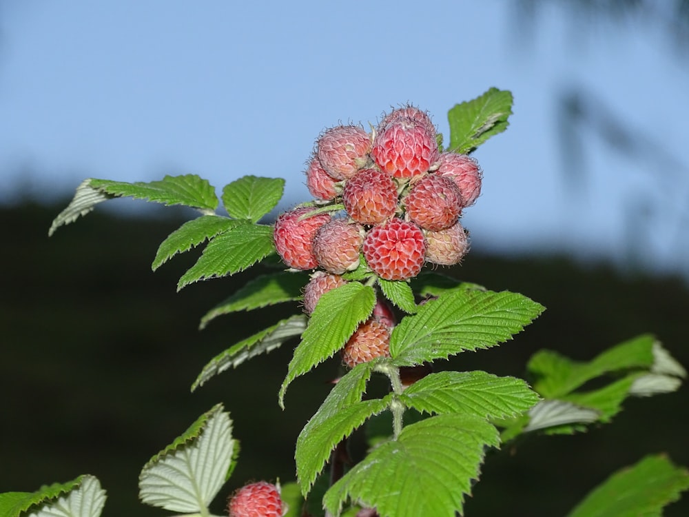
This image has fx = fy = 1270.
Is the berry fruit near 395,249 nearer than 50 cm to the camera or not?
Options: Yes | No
Yes
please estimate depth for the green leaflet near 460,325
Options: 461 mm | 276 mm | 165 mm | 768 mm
276 mm
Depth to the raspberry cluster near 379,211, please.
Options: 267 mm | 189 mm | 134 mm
267 mm
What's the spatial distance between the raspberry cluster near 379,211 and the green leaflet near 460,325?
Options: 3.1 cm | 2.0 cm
3.1 cm
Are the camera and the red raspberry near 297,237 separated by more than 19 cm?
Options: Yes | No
Yes
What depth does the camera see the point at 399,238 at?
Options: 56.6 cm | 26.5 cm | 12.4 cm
26.5 cm
